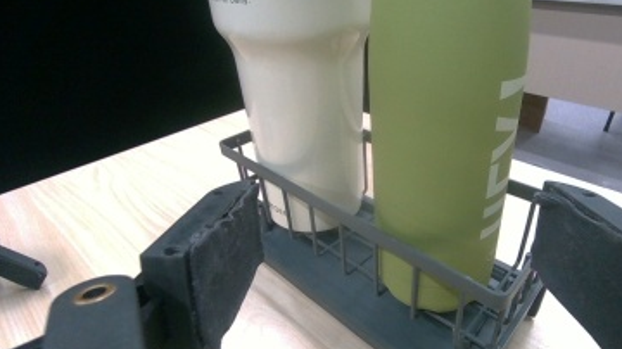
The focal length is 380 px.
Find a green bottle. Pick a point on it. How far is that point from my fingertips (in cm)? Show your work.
Where the fingertips would meet: pixel (391, 203), depth ≈ 11.2 cm
Green bottle: pixel (450, 14), depth ≈ 13.0 cm
Forward = object depth − fingertip depth = 13.0 − 11.2 = 1.8 cm
Right of the fingertips ≈ 2.2 cm
Down from the fingertips ≈ -6.4 cm
Distance = √(forward² + right² + down²) = √(1.8² + 2.2² + (-6.4)²) = 7.0 cm
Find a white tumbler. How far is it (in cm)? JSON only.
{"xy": [291, 12], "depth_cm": 18.5}
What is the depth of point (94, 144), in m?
0.677
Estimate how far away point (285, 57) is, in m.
0.204
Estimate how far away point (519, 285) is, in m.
0.164
